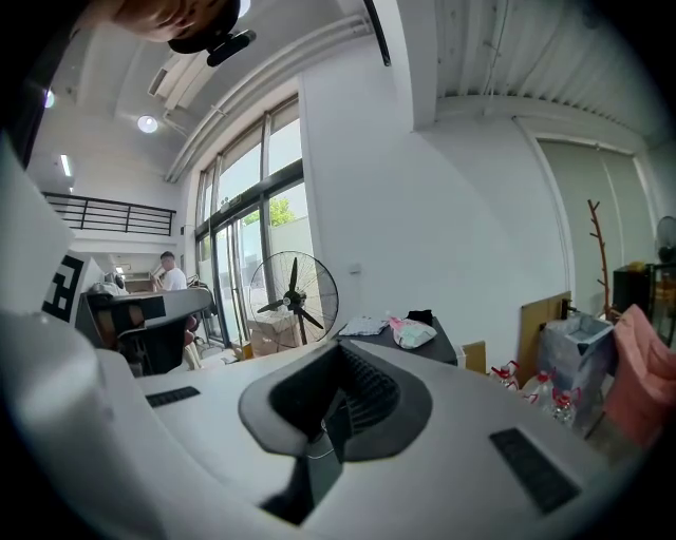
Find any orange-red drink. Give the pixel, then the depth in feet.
no orange-red drink visible
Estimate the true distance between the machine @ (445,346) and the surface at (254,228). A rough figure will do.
roughly 10 ft
